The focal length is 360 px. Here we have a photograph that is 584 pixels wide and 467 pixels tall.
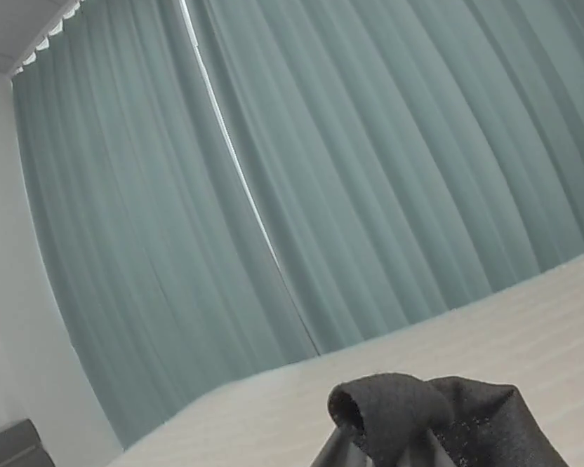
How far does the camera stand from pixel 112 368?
209.0 cm

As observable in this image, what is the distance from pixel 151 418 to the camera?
2003mm

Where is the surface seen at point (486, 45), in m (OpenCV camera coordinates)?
(0.736, -0.749, 1.187)

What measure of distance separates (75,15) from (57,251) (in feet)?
5.074

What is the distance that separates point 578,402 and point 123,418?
8.085 ft

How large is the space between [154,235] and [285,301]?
2.556ft

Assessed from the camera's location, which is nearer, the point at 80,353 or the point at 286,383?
the point at 286,383

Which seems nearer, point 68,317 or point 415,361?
point 415,361

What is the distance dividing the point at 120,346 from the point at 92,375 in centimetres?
41.5

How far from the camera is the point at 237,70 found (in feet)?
5.301

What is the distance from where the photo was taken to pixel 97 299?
6.833ft

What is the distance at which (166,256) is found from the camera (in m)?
1.840

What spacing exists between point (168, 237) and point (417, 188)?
3.991ft

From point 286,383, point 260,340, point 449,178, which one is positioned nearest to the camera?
point 286,383

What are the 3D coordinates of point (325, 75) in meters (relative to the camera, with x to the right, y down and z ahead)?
(0.123, -0.663, 1.452)

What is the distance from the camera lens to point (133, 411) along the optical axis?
2.061 metres

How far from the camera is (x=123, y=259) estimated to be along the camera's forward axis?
77.45 inches

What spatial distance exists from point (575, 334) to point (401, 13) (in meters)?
1.367

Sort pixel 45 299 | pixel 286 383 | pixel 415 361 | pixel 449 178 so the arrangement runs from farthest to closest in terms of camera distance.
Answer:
pixel 45 299 → pixel 449 178 → pixel 286 383 → pixel 415 361

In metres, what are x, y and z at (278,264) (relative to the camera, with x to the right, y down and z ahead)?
(-0.061, 0.135, 1.591)

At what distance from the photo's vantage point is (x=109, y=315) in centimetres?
205.4

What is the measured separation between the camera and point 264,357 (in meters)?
1.655

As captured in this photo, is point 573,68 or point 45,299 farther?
point 45,299
